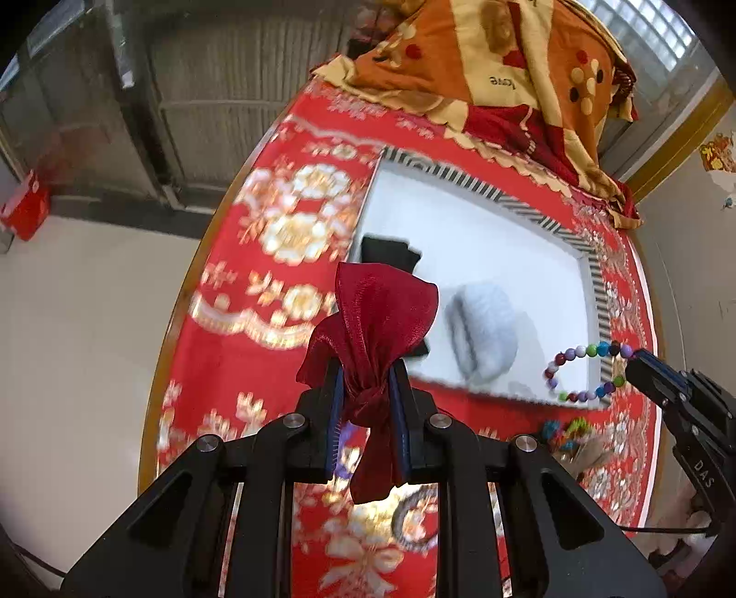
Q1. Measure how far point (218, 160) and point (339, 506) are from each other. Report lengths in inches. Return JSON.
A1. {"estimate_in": 44.2}

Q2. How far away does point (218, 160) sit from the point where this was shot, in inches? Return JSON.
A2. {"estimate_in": 34.7}

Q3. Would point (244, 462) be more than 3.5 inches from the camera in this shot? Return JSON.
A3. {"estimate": false}

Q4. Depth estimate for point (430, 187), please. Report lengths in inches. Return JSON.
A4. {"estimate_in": 12.2}

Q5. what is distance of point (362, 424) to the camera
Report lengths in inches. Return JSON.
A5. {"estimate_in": 4.4}

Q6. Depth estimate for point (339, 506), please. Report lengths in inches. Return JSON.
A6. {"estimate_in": 7.1}

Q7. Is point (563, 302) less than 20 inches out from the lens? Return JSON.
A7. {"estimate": true}

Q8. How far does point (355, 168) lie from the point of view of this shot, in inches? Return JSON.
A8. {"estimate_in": 11.9}

